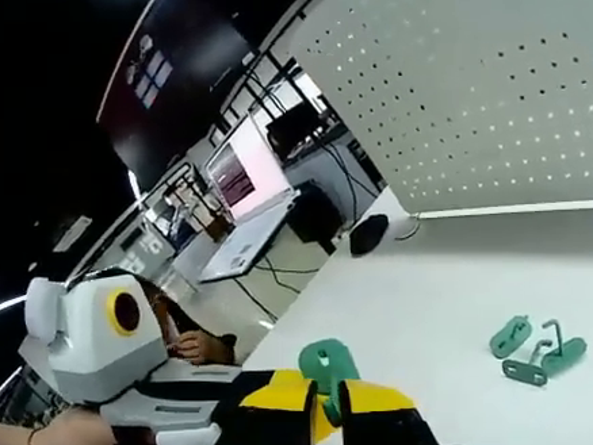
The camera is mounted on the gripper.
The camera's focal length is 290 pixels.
**depth from camera for the green mounting plate near (x=329, y=365)
Report lengths in m. Tell me briefly.**
About 0.112 m.

**Is the surface at (x=188, y=60) located more distant from the camera compared to the surface at (x=544, y=210)? (Y/N)**
Y.

**How far from the camera would you say the surface at (x=440, y=368) is? Report lengths in m. Answer in a sentence.**
Its depth is about 0.227 m.

**Work out how far the surface at (x=386, y=233) is from the camera's viewpoint. Report lengths in m. Tell me briefly.**
Approximately 0.514 m.

**Is the surface at (x=344, y=330) set back farther from the camera than the surface at (x=136, y=103)? (Y/N)**
N.

**Where along the depth axis is the surface at (x=167, y=49), counting from the camera? Report lengths in m. Answer in a sentence.**
It's 0.550 m away.

**What is the distance between the green mounting plate near (x=329, y=365) and the surface at (x=167, y=49), measured point to point? Report lengths in m. Tell me briefly.**
0.733 m or so.

